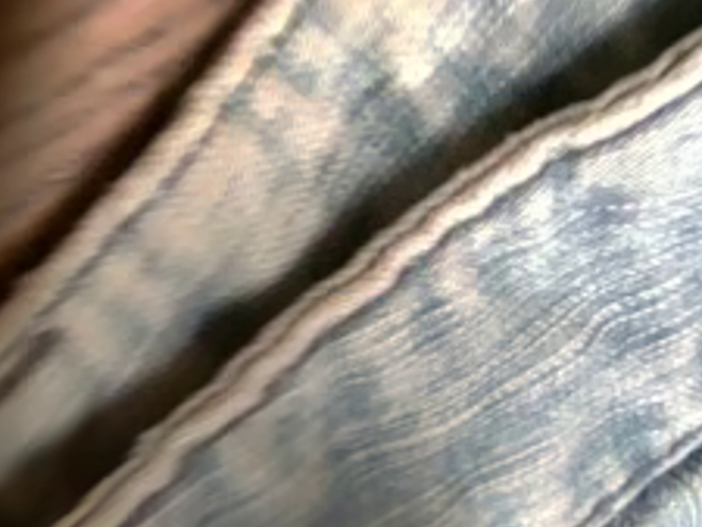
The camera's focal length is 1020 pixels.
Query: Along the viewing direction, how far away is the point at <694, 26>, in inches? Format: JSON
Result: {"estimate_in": 4.1}
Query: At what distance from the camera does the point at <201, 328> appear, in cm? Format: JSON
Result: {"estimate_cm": 9.1}
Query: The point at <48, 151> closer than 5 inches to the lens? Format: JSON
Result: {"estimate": true}
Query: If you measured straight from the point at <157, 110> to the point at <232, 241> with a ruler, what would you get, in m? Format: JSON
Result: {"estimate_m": 0.014}
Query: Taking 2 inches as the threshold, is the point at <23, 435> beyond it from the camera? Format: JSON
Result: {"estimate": true}
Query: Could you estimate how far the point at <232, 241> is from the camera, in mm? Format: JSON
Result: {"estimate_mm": 90}
